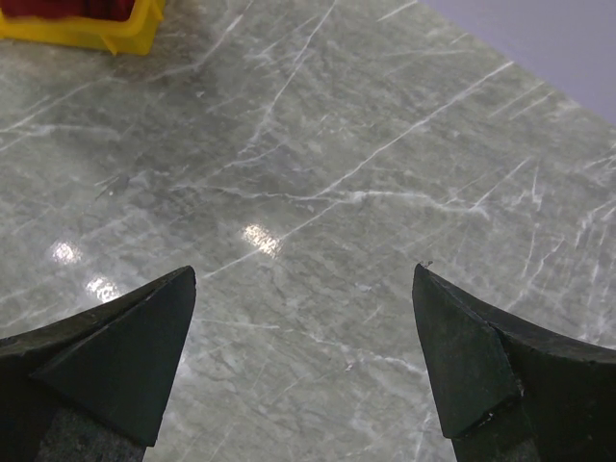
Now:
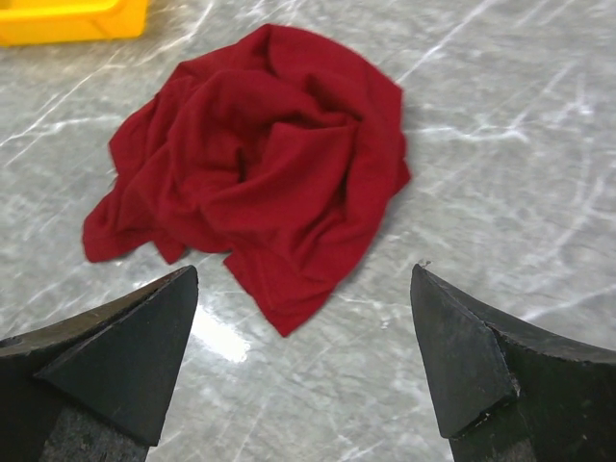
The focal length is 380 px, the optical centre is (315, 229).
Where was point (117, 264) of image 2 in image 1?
[94, 278]
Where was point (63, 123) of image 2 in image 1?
[52, 127]
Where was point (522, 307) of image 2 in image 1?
hidden
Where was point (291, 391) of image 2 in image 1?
[255, 421]
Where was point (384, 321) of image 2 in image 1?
[349, 364]
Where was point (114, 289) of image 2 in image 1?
[86, 303]
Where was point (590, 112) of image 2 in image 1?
[539, 201]
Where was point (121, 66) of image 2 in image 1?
[123, 81]
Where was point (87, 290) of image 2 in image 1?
[57, 301]
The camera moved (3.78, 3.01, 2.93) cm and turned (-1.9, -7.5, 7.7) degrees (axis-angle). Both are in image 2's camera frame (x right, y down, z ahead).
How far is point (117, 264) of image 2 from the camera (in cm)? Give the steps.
Match in image 1: (94, 278)
Lens distortion: small
With the camera's turn undone = (94, 278) rotated by (1.9, 7.5, -7.7) degrees = (164, 287)
Parallax in x = 164 - 117 = 47 px
Pixels from centre = 164 - 315 = -151 px
Depth = (focal length × move right - pixels from centre × move ahead) / parallax = (380 × 3.78 - (-151) × 2.93) / 47 = (1436.4 - (-442.43)) / 47 = 1878.83 / 47 = 40.0 cm
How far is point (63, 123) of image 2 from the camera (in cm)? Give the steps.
Match in image 1: (52, 127)
Lens distortion: small
With the camera's turn undone = (52, 127) rotated by (1.9, 7.5, -7.7) degrees = (107, 152)
Parallax in x = 107 - 63 = 44 px
Pixels from centre = 107 - 315 = -208 px
Depth = (focal length × move right - pixels from centre × move ahead) / parallax = (380 × 3.78 - (-208) × 2.93) / 44 = (1436.4 - (-609.44)) / 44 = 2045.84 / 44 = 46.5 cm
